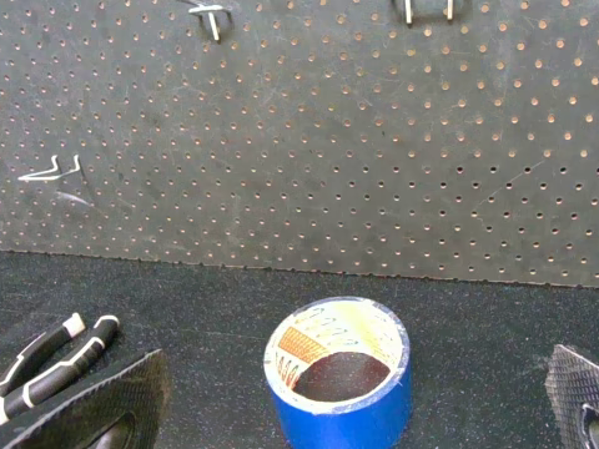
Need to align with the pliers: what's my horizontal and vertical correction? 250 mm to the left, then 172 mm down
How far must you still advance to be level with the pegboard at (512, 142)? 237 mm
How far the fingers are from the tape roll? 211 mm
How much more forward travel do the fingers need to be level with the pliers? 127 mm
To get my fingers lined up with the pegboard, which way and how far do I move sideways? 113 mm to the right
